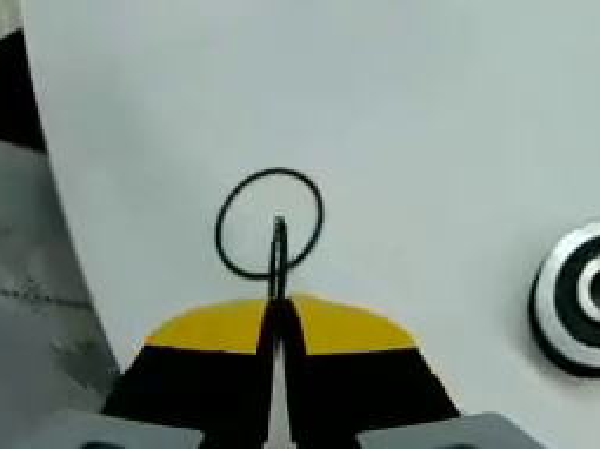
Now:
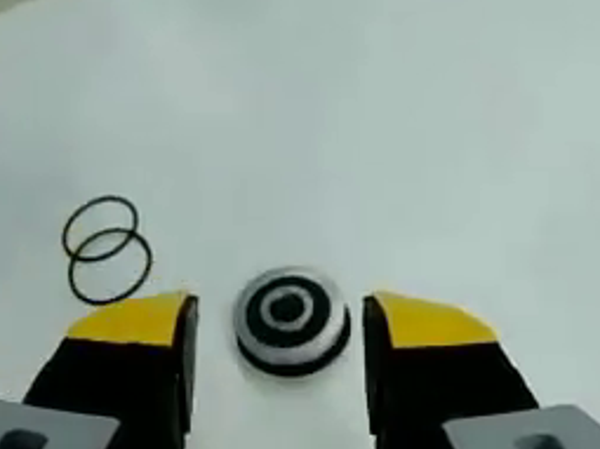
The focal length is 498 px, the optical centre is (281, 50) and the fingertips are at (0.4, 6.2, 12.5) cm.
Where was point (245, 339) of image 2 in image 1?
[552, 335]
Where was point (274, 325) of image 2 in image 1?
[593, 314]
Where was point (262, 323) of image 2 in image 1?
[577, 311]
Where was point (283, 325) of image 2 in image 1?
out of view
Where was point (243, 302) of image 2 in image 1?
[549, 282]
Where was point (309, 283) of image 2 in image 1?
out of view
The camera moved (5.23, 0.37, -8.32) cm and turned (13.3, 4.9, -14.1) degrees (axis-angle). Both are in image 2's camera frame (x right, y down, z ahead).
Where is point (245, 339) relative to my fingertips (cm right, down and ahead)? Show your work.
Same point in image 1: (552, 335)
Lens distortion: too large to triangulate
Estimated depth ≈ 15.5 cm
Right of the camera ≈ -1.3 cm
Down from the camera ≈ 10.3 cm
Offset = (right, down, depth) − fingertips = (-1.3, 10.3, 15.5) − (0.4, 6.2, 12.5) = (-1.7, 4.1, 3.0) cm
Between the fingers? no
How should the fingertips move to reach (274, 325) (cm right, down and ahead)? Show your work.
Same point in image 1: (593, 314)
Lens distortion: too large to triangulate
Estimated depth ≈ 15.7 cm
Right of the camera ≈ -0.3 cm
Down from the camera ≈ 9.7 cm
Offset = (right, down, depth) − fingertips = (-0.3, 9.7, 15.7) − (0.4, 6.2, 12.5) = (-0.7, 3.5, 3.2) cm
Between the fingers? no
